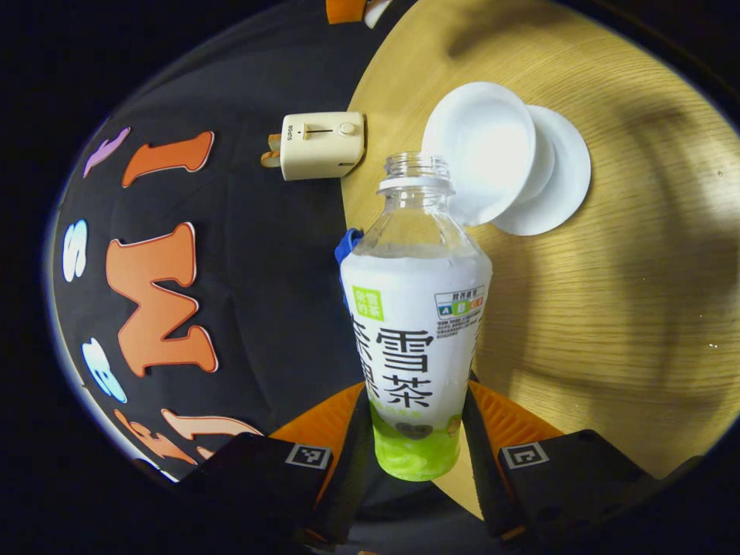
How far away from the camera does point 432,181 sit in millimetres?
85

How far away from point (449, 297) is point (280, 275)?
0.523 m

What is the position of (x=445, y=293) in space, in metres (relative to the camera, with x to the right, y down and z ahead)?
(0.023, 0.006, 0.073)

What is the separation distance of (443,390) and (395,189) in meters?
0.093

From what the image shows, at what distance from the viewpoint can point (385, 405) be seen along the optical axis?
98 mm

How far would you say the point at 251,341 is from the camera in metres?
0.482

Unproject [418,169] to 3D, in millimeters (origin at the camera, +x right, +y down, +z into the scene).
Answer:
(17, -48, 87)

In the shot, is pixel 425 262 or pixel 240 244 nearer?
pixel 425 262

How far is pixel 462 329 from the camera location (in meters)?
0.080

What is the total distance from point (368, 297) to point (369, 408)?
8.1 cm

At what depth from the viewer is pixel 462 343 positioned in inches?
3.26

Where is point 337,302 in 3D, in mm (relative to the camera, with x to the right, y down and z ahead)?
(-80, 68, 588)

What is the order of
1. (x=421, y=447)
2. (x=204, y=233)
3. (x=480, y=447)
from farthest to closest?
(x=204, y=233) > (x=421, y=447) > (x=480, y=447)

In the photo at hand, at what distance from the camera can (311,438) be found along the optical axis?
0.275 feet

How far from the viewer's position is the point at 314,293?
57.0cm

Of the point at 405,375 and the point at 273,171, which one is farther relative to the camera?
the point at 273,171

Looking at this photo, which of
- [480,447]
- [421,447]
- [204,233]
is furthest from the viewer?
[204,233]

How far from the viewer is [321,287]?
0.576 m

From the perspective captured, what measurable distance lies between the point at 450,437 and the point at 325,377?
489 millimetres

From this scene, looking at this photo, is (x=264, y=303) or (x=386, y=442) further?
(x=264, y=303)

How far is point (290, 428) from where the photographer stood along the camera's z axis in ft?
0.298

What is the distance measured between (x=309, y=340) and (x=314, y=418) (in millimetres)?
459

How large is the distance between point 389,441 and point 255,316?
474 millimetres
